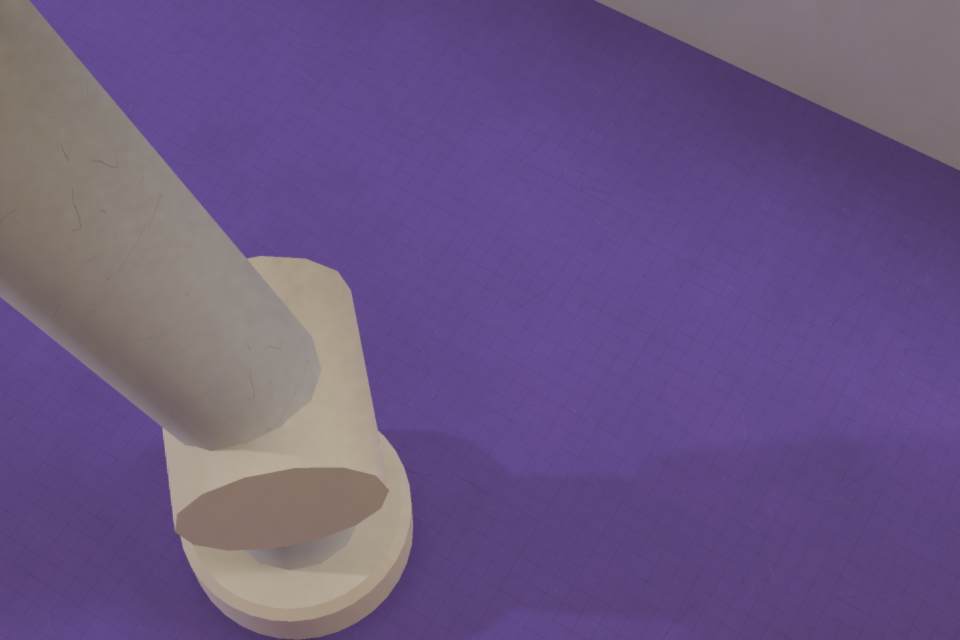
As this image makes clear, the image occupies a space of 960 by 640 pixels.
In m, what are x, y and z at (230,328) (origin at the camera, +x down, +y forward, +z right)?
(0.002, 0.429, -0.072)

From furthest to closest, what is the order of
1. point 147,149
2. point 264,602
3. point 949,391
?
1. point 949,391
2. point 264,602
3. point 147,149

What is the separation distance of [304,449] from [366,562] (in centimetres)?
13.3

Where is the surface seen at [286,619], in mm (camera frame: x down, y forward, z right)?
(118, 591, -76)

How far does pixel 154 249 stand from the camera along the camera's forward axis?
0.383 metres

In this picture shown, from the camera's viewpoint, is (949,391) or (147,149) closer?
(147,149)

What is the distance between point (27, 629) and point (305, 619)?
122 mm

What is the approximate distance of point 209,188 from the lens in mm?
718

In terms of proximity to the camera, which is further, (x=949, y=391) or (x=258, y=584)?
(x=949, y=391)

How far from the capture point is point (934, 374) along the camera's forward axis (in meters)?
0.678

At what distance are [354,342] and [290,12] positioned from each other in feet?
0.988

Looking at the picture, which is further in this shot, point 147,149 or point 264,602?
point 264,602

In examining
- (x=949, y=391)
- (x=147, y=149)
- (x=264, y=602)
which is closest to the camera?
(x=147, y=149)

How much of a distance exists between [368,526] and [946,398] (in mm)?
268

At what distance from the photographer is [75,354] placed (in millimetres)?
417

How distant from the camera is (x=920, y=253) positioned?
0.707 m

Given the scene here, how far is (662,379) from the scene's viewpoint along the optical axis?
67.6 cm

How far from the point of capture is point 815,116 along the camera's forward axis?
29.21 inches

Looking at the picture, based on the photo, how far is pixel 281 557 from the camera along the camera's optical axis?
1.914 ft

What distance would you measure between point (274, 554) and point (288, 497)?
95 millimetres

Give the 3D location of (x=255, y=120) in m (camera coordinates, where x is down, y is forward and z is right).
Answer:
(-0.098, 0.737, -0.111)

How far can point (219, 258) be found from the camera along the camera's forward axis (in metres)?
0.417

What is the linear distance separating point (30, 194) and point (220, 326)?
0.096 m
